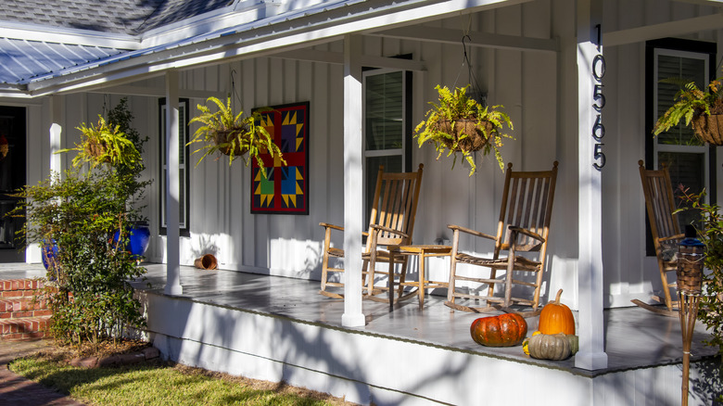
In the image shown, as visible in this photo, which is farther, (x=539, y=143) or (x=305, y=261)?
(x=305, y=261)

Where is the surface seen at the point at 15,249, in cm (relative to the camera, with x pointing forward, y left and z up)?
(988, 410, -55)

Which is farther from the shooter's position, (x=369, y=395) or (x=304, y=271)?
(x=304, y=271)

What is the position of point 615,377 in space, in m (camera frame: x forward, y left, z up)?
(3.85, -1.17, -0.81)

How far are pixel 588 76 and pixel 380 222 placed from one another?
299cm

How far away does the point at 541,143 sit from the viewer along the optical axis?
6156mm

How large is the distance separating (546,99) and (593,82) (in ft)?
7.23

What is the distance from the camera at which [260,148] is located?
7.22m

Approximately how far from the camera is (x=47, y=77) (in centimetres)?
795

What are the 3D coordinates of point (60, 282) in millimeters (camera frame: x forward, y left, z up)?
(6750, 2434, -641)

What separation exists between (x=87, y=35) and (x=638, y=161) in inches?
281

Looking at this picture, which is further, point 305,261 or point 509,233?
point 305,261

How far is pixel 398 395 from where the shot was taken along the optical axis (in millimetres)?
4789

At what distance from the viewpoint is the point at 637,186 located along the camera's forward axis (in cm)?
612

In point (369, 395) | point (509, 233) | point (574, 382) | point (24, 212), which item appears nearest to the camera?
point (574, 382)

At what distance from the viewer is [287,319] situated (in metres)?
5.52

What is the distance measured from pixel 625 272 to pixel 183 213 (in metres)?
5.60

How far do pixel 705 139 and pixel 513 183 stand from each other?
1.69m

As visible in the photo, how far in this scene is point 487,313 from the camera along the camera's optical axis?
18.7 ft

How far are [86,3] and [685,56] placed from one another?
8141 millimetres

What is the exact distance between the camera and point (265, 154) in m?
8.77

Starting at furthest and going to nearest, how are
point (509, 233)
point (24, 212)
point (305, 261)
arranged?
point (24, 212)
point (305, 261)
point (509, 233)

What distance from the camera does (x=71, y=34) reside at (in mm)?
10227
